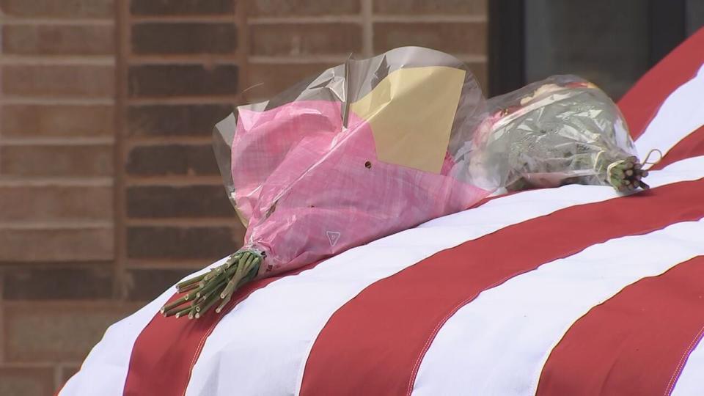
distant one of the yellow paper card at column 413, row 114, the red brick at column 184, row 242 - The red brick
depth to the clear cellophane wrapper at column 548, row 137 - 1.9 metres
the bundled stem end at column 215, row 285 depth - 1.5 metres
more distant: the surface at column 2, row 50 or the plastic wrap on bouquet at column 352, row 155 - The surface at column 2, row 50
